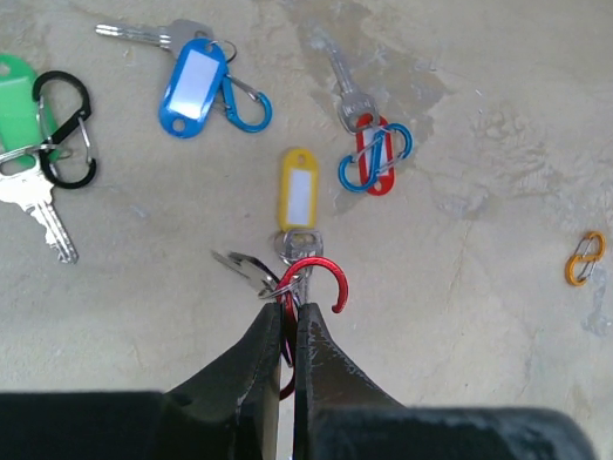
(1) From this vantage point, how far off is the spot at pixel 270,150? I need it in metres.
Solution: 0.246 m or so.
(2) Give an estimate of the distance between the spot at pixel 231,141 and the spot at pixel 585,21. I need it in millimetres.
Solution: They're about 315 mm apart.
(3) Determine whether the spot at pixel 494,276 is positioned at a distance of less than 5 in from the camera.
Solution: no
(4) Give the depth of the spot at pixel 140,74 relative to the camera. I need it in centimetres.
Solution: It's roughly 21.9 cm from the lens.
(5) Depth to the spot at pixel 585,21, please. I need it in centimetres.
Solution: Its depth is about 36.0 cm.
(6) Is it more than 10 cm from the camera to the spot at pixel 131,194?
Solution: yes
